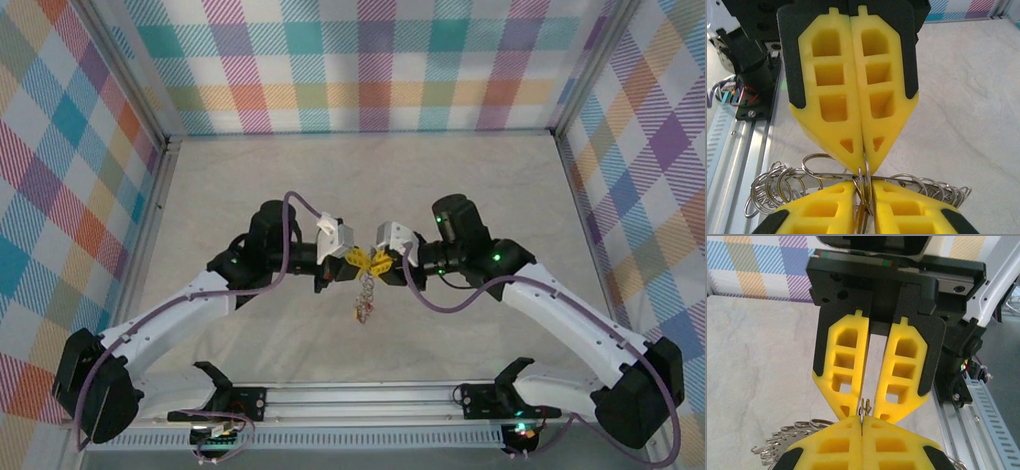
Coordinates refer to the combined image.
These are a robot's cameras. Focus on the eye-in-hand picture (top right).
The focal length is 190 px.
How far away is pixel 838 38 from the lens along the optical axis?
0.070 m

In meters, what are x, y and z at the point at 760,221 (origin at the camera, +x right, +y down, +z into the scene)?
(-0.151, 0.156, 0.285)

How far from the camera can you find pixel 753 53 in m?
0.346

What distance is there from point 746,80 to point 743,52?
0.073 m

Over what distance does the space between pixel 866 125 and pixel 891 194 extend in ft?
0.093

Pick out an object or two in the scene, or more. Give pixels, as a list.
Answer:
- keyring (820, 176)

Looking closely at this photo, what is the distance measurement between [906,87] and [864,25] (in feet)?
0.092

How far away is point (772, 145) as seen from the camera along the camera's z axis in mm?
359

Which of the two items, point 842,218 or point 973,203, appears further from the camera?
point 973,203

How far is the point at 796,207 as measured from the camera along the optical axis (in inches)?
2.59

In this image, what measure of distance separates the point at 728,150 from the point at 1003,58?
2.247 ft

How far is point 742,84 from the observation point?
1.419 feet

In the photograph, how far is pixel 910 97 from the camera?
0.076 meters

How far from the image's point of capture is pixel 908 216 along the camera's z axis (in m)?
0.060

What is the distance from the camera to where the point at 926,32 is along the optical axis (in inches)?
22.90

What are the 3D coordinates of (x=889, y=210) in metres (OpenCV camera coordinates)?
(0.009, 0.031, 0.063)

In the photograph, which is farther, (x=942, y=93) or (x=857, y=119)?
(x=942, y=93)
